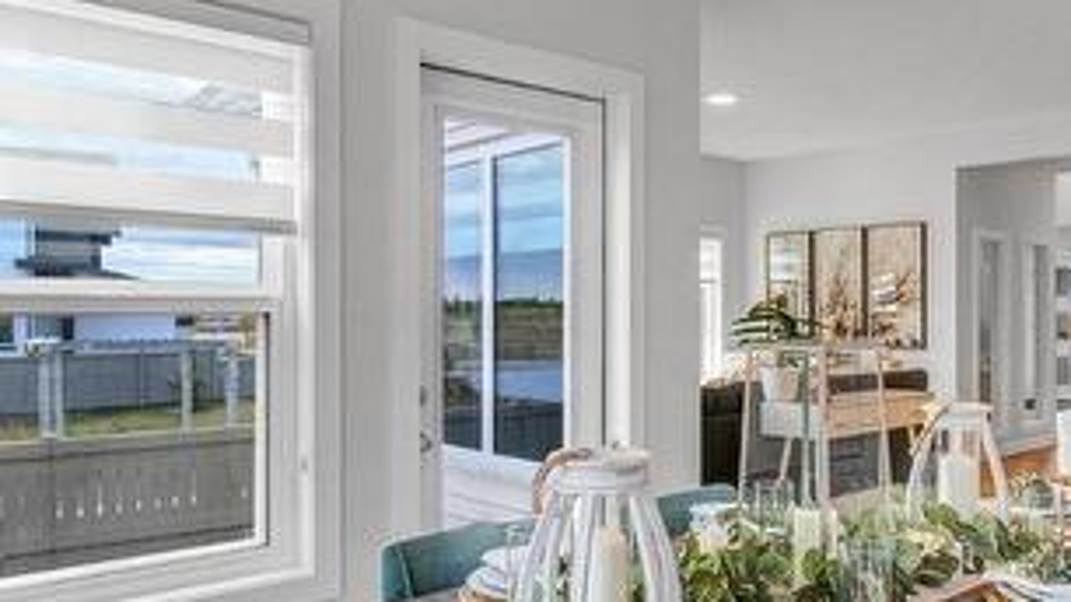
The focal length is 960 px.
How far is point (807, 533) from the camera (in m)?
1.619
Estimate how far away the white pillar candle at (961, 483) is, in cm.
185.8
